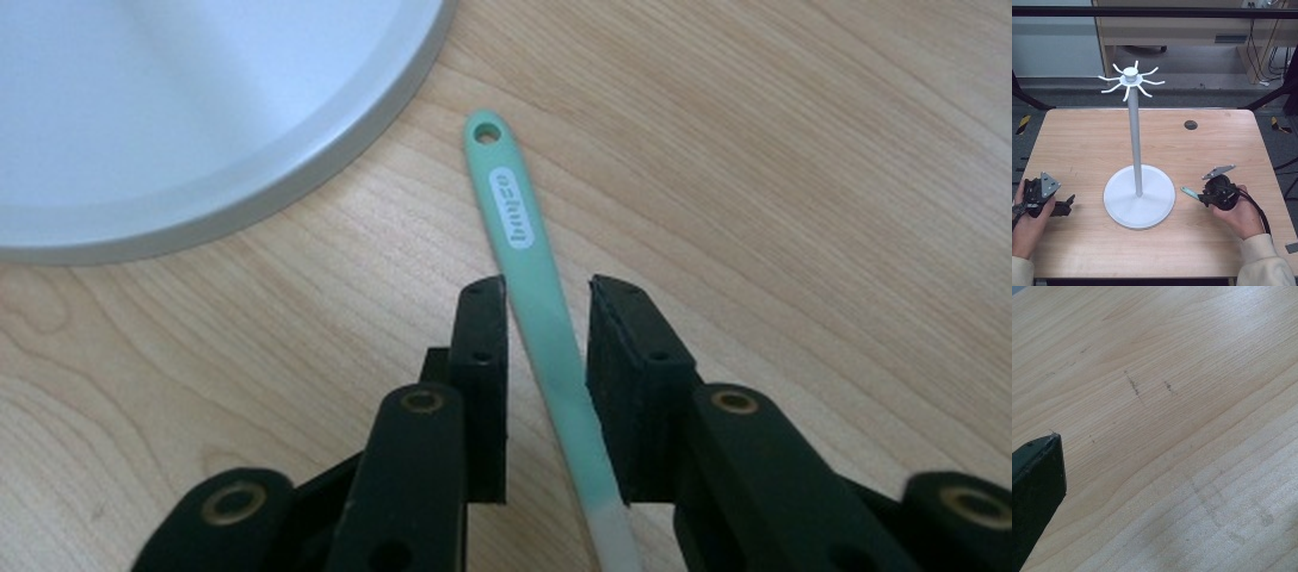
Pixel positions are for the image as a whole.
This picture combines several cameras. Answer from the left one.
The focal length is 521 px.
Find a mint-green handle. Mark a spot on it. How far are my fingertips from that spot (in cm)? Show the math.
Where the fingertips would meet: pixel (545, 316), depth ≈ 11.2 cm
Mint-green handle: pixel (537, 296), depth ≈ 13.5 cm
Ahead = object depth - fingertip depth = 13.5 - 11.2 = 2.3 cm
Right of the fingertips ≈ 0.0 cm
Down from the fingertips ≈ -0.4 cm
Distance = √(ahead² + right² + down²) = √(2.3² + 0.0² + (-0.4)²) = 2.3 cm
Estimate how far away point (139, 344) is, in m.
0.136
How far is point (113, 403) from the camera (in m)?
0.131
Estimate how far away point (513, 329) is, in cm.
13.8
